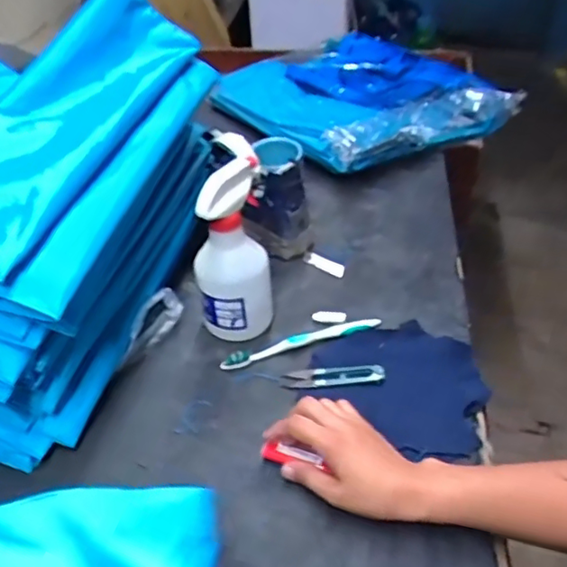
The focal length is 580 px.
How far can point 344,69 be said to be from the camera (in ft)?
3.52

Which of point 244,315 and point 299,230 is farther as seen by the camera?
point 299,230

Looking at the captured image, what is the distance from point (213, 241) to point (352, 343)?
18.6cm

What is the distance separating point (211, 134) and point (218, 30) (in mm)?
1195

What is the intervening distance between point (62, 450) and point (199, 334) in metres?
0.19

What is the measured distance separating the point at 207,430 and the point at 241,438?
35mm

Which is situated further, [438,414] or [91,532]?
[438,414]

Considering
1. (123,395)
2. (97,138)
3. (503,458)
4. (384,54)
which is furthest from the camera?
(503,458)

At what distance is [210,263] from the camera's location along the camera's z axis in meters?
0.60

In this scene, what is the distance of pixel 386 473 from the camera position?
463 mm

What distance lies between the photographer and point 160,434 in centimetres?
55.9

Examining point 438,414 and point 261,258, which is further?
point 261,258

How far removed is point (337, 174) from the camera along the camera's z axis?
0.87 meters

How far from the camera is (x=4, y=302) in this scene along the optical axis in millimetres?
455

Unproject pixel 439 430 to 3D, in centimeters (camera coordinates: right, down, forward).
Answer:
(14.5, 13.7, 54.4)

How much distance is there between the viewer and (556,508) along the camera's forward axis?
0.42 metres

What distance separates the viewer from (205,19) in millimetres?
1847

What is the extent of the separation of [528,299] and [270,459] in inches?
55.74

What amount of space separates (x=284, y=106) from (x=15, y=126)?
1.793 feet

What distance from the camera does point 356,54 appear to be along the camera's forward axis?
109.4 centimetres

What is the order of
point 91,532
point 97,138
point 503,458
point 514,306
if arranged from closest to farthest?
point 91,532 → point 97,138 → point 503,458 → point 514,306

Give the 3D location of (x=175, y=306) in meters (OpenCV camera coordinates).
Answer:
(-0.121, 0.026, 0.654)

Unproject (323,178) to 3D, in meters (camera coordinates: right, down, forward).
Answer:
(0.060, -0.158, 0.880)
